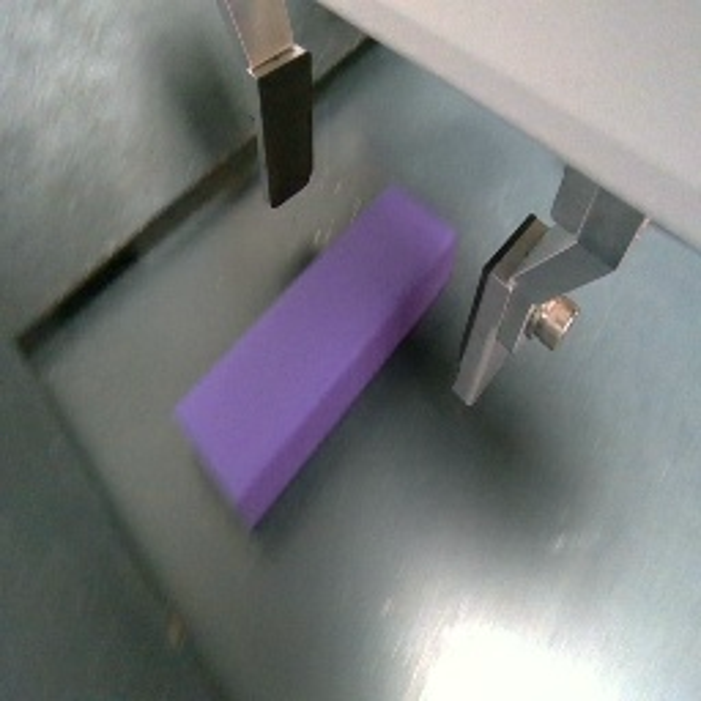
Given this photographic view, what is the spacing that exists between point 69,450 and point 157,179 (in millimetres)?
90

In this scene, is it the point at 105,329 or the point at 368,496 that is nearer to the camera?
the point at 368,496

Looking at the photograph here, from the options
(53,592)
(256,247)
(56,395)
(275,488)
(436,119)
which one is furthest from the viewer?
(436,119)

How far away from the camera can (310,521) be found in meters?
0.132

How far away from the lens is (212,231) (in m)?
0.187

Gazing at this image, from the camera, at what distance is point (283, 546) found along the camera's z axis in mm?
129

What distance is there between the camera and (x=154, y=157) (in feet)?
0.587

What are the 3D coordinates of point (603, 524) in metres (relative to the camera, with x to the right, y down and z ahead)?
(0.079, 0.039, 0.128)

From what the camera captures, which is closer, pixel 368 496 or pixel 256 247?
pixel 368 496

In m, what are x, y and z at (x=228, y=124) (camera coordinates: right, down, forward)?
(-0.052, -0.078, 0.194)

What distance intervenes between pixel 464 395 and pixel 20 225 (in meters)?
0.166

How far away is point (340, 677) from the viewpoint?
0.113 metres

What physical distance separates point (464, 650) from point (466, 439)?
48 mm

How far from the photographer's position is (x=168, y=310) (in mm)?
169

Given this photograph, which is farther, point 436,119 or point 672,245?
point 436,119

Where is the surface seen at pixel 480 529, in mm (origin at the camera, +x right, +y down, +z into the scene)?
(42, 40, 128)

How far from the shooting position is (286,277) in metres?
0.174

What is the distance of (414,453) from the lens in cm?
14.0

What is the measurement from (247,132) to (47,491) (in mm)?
137

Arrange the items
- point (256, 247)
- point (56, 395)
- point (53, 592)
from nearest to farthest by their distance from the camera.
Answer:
point (53, 592)
point (56, 395)
point (256, 247)

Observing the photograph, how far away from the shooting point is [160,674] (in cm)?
10.3

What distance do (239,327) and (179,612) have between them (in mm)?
76

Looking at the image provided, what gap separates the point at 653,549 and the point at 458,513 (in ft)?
0.184
